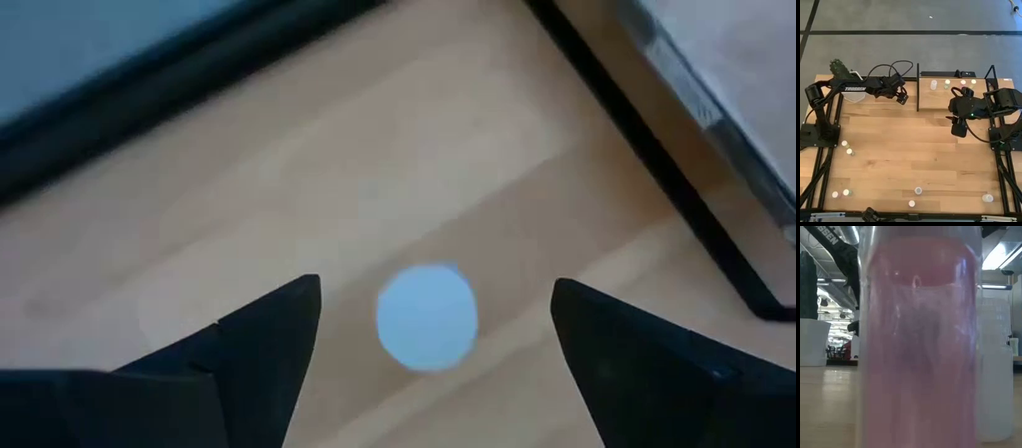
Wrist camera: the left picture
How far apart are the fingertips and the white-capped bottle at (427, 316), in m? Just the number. 0.009
